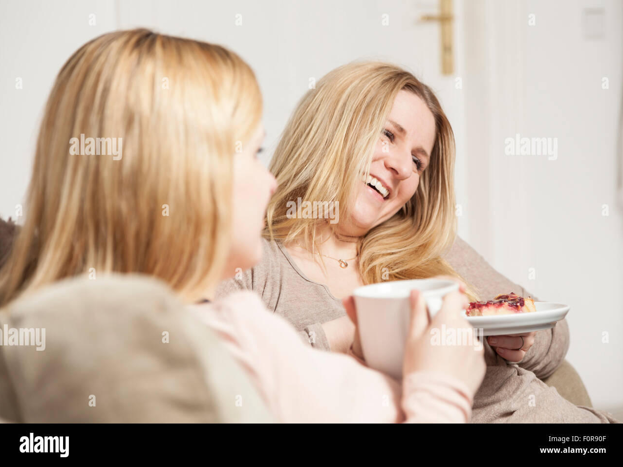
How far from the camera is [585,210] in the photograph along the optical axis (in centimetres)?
252

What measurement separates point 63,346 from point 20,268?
0.23 metres

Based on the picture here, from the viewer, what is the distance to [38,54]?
1787mm

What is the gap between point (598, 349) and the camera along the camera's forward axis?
101 inches

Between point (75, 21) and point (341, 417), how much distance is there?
172cm

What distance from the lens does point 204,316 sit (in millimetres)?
580

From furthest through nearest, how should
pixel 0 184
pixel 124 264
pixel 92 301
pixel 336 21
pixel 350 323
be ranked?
pixel 336 21
pixel 0 184
pixel 350 323
pixel 124 264
pixel 92 301

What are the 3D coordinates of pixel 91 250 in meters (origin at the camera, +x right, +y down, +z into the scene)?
(-0.22, 0.02, 0.59)

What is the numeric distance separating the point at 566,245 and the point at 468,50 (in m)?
0.96

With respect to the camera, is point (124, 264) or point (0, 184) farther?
point (0, 184)

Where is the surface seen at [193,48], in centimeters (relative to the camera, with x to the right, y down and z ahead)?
(-13, -20, 64)

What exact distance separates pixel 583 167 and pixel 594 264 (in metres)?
0.43

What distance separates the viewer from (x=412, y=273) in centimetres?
138

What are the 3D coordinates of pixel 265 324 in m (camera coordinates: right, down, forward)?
(-0.05, 0.09, 0.57)

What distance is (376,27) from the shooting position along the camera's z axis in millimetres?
2435

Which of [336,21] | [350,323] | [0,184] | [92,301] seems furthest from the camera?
[336,21]

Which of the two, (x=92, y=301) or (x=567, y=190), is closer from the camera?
(x=92, y=301)

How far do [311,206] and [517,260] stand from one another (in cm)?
154

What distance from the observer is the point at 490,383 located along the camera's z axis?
1074 mm

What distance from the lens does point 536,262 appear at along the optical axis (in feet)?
8.43

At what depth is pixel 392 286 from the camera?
0.75 m

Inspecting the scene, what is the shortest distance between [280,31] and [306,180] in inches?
41.9

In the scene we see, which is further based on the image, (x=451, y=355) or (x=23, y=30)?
(x=23, y=30)
